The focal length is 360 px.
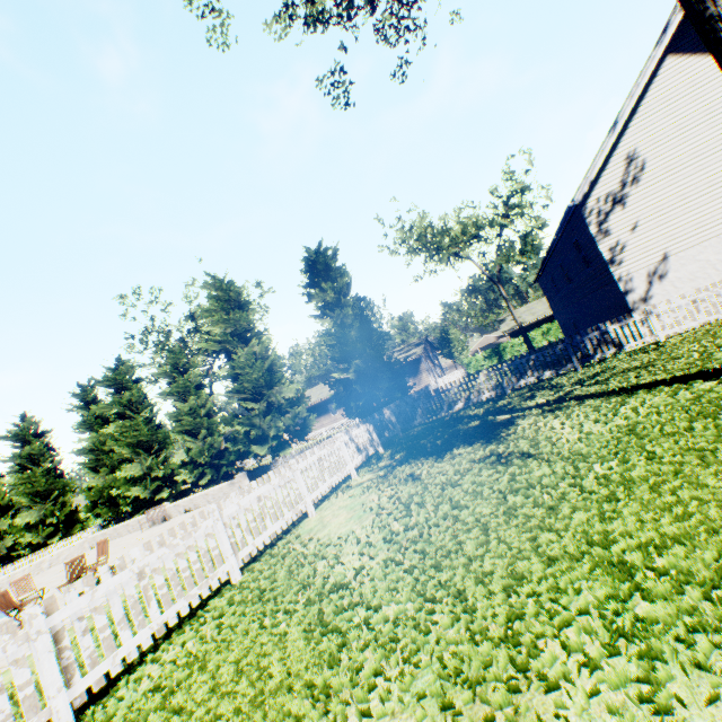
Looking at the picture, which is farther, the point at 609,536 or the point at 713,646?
the point at 609,536

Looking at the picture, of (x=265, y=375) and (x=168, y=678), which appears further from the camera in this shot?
(x=265, y=375)

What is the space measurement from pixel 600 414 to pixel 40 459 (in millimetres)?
39166

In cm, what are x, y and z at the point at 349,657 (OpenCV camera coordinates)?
(-11, 266, 324)

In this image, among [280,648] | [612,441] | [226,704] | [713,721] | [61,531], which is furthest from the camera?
[61,531]

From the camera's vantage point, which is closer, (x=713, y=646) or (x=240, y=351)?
(x=713, y=646)

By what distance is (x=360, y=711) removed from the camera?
2.59 m

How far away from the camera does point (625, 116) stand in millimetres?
13125

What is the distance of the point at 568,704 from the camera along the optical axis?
2104 millimetres

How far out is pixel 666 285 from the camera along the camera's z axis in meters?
13.4

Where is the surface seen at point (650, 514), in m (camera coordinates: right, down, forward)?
(2.73, 1.45, 3.40)

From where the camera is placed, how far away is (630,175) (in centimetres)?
1359

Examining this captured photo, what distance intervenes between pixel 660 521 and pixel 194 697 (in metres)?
4.70

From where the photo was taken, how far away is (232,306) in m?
23.7

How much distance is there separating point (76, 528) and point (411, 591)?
1422 inches

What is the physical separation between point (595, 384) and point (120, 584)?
14.2 meters

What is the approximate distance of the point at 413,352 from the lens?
134 feet

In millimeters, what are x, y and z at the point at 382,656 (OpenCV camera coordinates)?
(189, 2531, 3098)

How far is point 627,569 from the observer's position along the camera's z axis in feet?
9.46

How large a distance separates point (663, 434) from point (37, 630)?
26.3 feet

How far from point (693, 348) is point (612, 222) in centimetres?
673

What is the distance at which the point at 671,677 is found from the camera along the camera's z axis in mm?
2004

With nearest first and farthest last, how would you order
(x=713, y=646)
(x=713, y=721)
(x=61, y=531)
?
1. (x=713, y=721)
2. (x=713, y=646)
3. (x=61, y=531)
